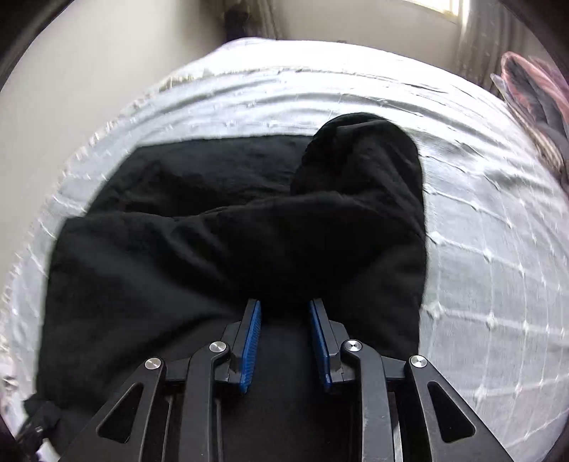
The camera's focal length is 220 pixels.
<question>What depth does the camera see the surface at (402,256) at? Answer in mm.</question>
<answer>111 millimeters.</answer>
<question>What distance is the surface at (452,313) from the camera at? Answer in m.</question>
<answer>0.151 meters.</answer>
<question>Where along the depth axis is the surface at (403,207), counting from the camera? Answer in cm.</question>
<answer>11.4 centimeters.</answer>
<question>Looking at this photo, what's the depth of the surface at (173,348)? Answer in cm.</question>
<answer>10.2 centimeters.</answer>
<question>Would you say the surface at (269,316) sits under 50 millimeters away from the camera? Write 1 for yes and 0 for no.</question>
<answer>0</answer>
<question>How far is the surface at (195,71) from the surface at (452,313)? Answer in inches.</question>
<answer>33.6 inches.</answer>
